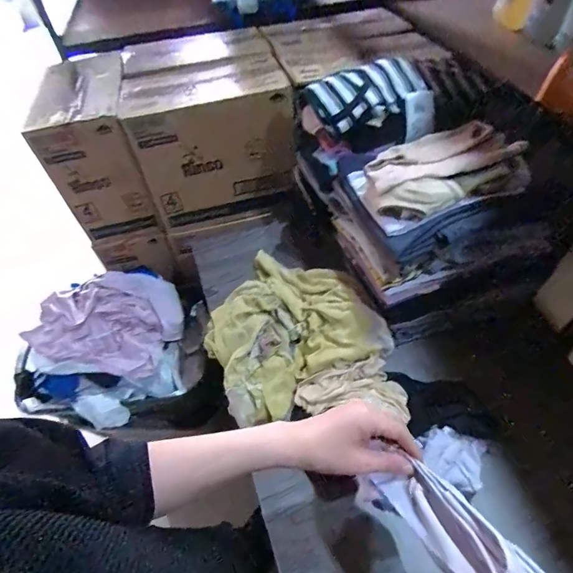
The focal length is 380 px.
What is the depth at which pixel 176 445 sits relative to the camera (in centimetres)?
40.0

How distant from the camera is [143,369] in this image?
3.359 ft

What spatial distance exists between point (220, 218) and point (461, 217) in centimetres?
70.9

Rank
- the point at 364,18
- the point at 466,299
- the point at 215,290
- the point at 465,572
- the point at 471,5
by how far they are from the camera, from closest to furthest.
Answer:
1. the point at 465,572
2. the point at 466,299
3. the point at 215,290
4. the point at 364,18
5. the point at 471,5

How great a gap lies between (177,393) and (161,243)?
0.437 m

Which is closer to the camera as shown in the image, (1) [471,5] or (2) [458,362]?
(2) [458,362]

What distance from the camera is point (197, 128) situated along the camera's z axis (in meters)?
0.910

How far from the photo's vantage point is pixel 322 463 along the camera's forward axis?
15.55 inches

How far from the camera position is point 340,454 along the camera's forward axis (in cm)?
39.5

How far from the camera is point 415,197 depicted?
58.8 cm

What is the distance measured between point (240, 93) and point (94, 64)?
1.334 ft

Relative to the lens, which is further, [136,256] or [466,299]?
[136,256]

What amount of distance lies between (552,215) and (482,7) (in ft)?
3.689

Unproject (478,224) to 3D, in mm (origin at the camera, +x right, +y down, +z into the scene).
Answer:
(303, -98, 599)

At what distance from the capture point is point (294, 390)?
677 mm

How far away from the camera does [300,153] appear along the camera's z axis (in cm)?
89.3

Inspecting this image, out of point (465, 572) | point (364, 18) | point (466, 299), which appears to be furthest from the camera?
point (364, 18)

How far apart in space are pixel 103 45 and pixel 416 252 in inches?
45.42

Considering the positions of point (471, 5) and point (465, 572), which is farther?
point (471, 5)

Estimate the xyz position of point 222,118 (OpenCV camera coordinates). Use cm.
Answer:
(-15.2, -40.0, 90.5)

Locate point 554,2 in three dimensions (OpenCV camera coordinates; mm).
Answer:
(623, -660, 882)

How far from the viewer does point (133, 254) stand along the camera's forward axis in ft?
3.760

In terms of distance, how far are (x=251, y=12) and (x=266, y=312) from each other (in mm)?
1081
